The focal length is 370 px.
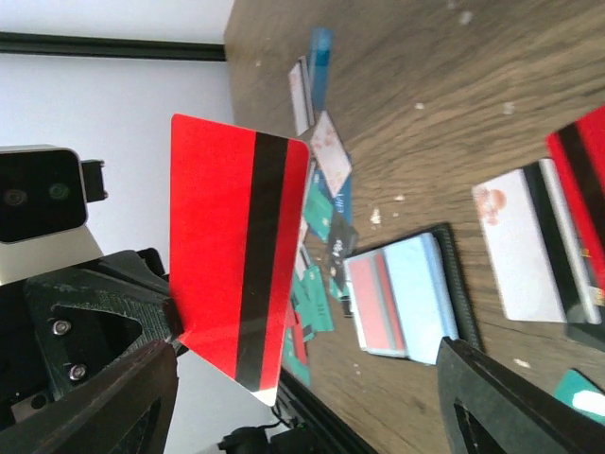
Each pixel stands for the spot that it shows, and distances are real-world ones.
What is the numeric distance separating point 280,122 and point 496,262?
0.398 metres

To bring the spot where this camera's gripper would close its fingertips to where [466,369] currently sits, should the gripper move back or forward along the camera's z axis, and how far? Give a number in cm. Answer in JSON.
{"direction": "back", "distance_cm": 1.7}

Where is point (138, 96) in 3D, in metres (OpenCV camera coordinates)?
(-0.355, -0.285, 0.802)

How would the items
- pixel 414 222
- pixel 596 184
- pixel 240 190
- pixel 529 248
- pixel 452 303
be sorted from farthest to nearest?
pixel 414 222
pixel 452 303
pixel 529 248
pixel 596 184
pixel 240 190

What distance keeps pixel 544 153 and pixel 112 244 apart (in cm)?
78.2

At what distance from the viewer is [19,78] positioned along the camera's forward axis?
0.725 metres

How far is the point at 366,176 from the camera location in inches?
13.96

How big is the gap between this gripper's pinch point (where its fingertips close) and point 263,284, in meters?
0.027

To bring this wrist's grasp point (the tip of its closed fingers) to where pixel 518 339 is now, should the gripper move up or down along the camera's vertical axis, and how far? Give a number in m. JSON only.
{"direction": "down", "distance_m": 0.033}

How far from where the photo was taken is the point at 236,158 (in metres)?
0.103

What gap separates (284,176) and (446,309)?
207 mm

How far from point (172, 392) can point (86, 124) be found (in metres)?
0.828

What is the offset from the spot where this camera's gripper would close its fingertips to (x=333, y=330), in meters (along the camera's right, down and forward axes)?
(0.040, 0.098, 0.375)

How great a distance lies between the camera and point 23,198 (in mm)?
171

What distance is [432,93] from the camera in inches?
10.28

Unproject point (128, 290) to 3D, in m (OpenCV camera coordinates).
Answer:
(-0.069, 0.026, 0.147)

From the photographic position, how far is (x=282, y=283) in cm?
10.8

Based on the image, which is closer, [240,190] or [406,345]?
[240,190]

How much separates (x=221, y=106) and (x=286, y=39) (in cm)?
41.6

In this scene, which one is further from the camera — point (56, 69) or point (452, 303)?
point (56, 69)

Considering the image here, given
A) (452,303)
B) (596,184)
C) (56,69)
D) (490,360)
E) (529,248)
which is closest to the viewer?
(490,360)

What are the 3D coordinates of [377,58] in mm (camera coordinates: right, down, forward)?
(66, -145, 315)

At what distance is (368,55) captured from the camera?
1.073 feet

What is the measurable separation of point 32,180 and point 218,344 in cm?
12.6

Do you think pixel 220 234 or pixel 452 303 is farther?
pixel 452 303

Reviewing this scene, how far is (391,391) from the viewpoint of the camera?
1.182ft

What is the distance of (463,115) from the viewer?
9.36 inches
